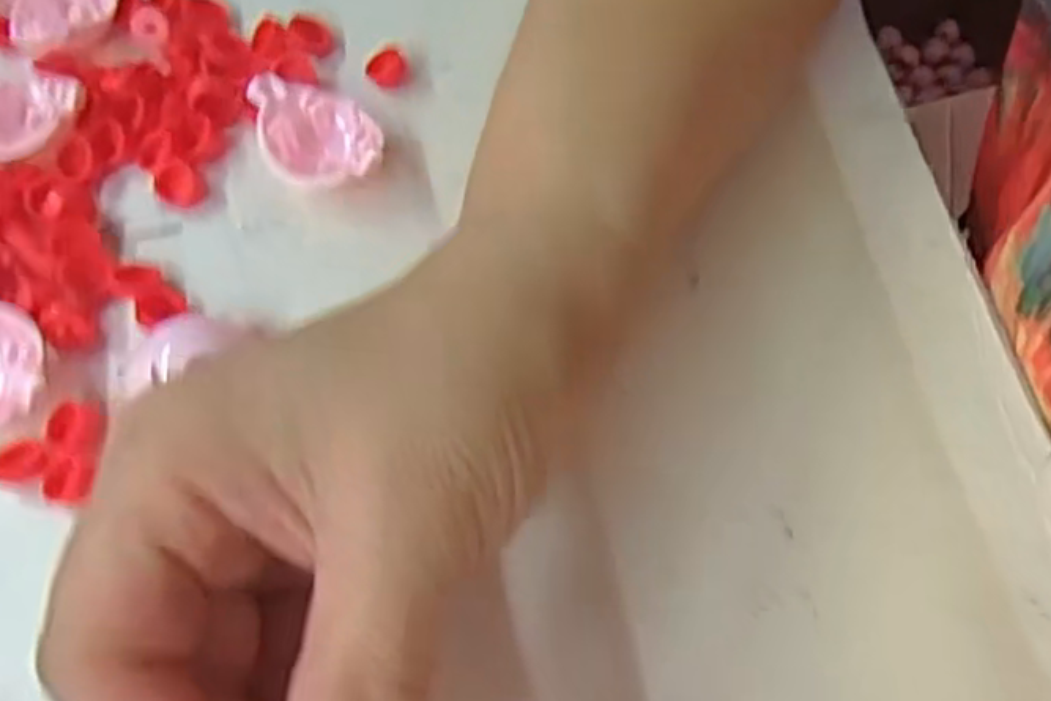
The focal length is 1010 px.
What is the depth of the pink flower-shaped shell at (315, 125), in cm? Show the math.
Edge pixels: (254, 131), (383, 131)
Real size: about 3.5 cm
Apparent size = 383 - 254 = 129 px
Distance from the camera = focal length * real size / apparent size = 1010 * 3.5 / 129 = 27.4 cm
